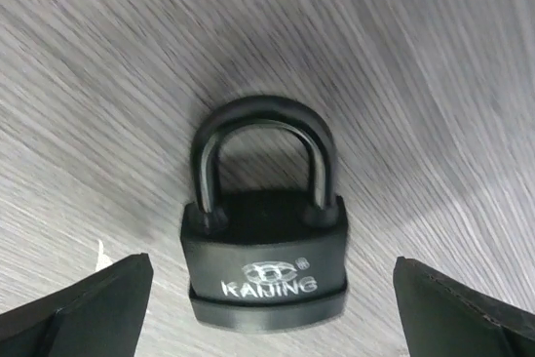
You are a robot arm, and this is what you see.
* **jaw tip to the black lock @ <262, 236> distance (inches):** 1.0
